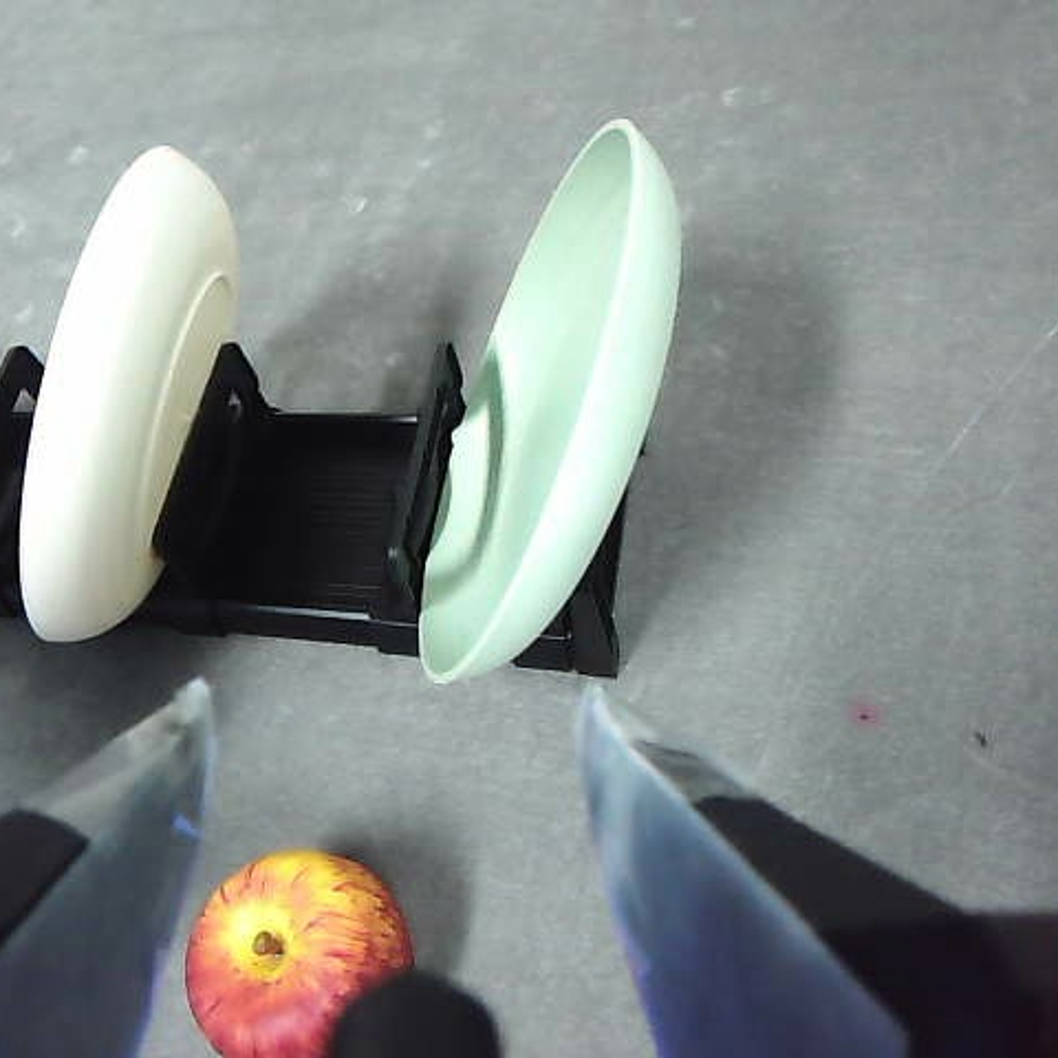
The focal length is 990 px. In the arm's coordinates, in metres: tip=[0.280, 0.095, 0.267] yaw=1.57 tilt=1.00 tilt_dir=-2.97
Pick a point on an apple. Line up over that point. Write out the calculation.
Apple: at (300, 931)
Going straight down, the gripper lands at: (581, 1025)
Error right in the picture: about -0.080 m
Error up in the picture: about 0.020 m
Picture right, in the arm's axes = (cos(yaw), sin(yaw)) = (cos(1.57), sin(1.57)) = (0.001, 1.000)
Picture up, in the arm's axes = (-sin(yaw), cos(yaw)) = (-1.000, 0.001)
Move = error right * picture right + error up * picture up = -0.080 * (0.001, 1.000) + 0.020 * (-1.000, 0.001) = (-0.020, -0.080) m
Goal = tip + move = (0.280, 0.095) + (-0.020, -0.080) = (0.260, 0.015) m
Distance to move = sqrt((-0.020)^2 + (-0.080)^2) = 0.082 m
Lined up before moving (within 0.02 m)? 0.082 >= 0.02, so no
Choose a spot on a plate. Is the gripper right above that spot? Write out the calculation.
Plate: at (565, 303)
Going straight down, the gripper lands at: (581, 1025)
Error right in the picture: about 0.026 m
Error up in the picture: about 0.243 m
Picture right, in the arm's axes = (cos(yaw), sin(yaw)) = (cos(1.57), sin(1.57)) = (0.001, 1.000)
Picture up, in the arm's axes = (-sin(yaw), cos(yaw)) = (-1.000, 0.001)
Move = error right * picture right + error up * picture up = 0.026 * (0.001, 1.000) + 0.243 * (-1.000, 0.001) = (-0.243, 0.026) m
Goal = tip + move = (0.280, 0.095) + (-0.243, 0.026) = (0.037, 0.121) m
Distance to move = sqrt((-0.243)^2 + 0.026^2) = 0.244 m
Lined up (within 0.02 m)? 0.244 >= 0.02, so no
